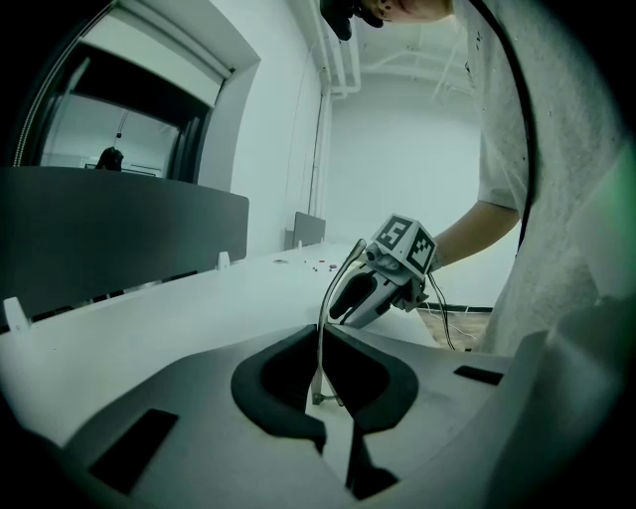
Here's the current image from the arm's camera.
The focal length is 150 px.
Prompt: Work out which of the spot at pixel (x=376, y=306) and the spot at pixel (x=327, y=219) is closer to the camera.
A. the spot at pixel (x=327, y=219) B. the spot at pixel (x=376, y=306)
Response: B.

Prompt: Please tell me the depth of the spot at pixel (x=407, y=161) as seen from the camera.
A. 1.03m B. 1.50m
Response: B.

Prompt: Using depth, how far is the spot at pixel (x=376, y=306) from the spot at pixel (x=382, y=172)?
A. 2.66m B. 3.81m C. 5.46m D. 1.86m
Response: D.

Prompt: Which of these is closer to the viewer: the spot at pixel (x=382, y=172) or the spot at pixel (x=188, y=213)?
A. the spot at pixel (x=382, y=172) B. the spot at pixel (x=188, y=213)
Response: B.

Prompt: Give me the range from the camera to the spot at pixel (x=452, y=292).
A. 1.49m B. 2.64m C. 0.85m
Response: A.

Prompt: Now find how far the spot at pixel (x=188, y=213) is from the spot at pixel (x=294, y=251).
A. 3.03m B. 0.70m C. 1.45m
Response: B.

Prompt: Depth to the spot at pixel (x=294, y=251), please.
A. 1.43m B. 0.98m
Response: B.

